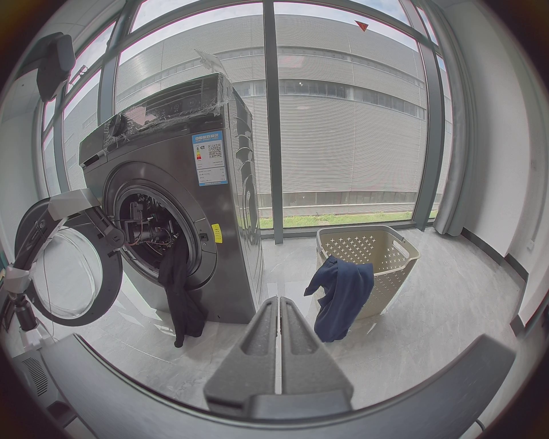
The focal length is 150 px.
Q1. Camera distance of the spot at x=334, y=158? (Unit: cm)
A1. 103.3 cm.

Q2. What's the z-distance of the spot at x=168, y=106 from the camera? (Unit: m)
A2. Its depth is about 0.226 m.

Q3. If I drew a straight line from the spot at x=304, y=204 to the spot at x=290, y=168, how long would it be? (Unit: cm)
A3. Somewhere around 31.3 cm.

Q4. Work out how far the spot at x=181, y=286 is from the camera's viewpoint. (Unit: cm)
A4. 41.4 cm, roughly.

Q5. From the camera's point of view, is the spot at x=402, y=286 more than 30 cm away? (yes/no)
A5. Yes.

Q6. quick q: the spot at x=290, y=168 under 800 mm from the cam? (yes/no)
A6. No.

